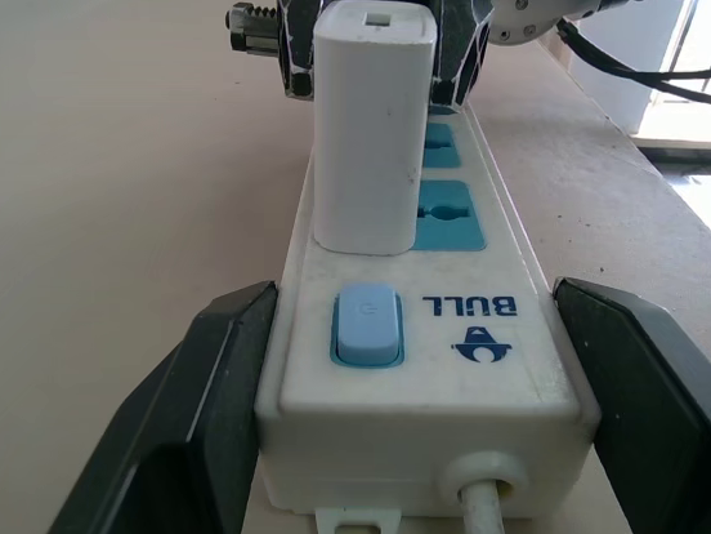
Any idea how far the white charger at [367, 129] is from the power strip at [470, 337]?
I get 0.044 m.
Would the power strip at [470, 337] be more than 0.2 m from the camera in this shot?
No
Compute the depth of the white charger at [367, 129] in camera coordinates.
Looks like 0.098 m.
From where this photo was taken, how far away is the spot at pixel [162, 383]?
I'd say 0.069 m.
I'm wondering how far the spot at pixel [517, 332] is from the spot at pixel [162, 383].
roughly 0.062 m
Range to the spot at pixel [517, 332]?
Roughly 0.095 m.
